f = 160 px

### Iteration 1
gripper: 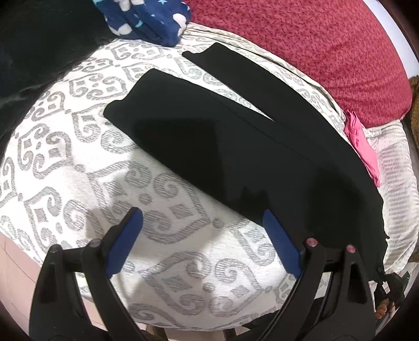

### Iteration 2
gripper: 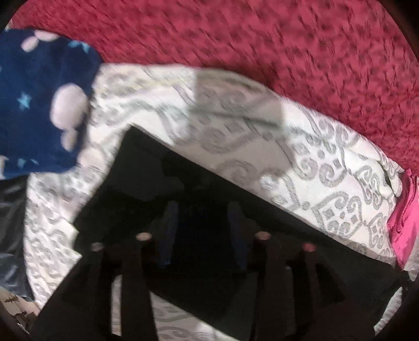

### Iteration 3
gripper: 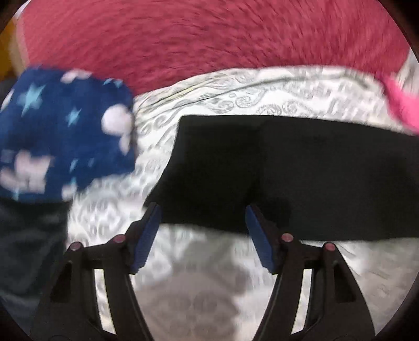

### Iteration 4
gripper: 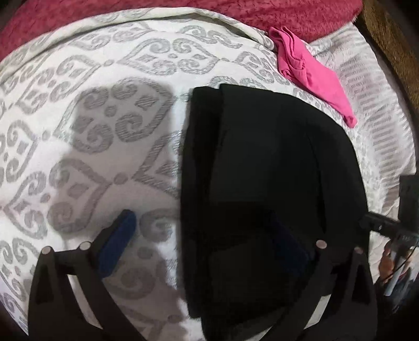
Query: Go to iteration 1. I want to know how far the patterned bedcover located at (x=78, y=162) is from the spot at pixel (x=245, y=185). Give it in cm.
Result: 16.8
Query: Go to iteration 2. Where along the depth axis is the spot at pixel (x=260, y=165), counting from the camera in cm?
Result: 14.7
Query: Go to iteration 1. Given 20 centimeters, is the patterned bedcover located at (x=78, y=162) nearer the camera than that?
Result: yes
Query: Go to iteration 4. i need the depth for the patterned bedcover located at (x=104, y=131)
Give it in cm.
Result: 10.6
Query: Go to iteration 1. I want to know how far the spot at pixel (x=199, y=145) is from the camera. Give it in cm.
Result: 16.2
